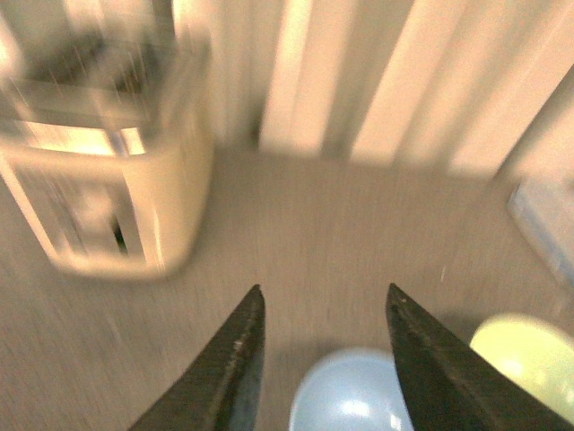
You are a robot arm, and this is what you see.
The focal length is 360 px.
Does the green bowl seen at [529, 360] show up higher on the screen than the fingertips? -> no
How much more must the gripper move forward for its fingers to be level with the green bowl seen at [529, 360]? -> 16.1 centimeters
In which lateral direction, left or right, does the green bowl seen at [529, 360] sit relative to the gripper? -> right
